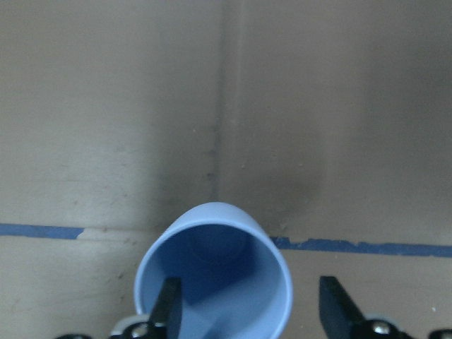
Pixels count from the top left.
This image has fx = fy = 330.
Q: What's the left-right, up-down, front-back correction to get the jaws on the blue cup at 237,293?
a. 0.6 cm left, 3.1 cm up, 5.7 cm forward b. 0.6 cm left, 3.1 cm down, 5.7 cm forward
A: b
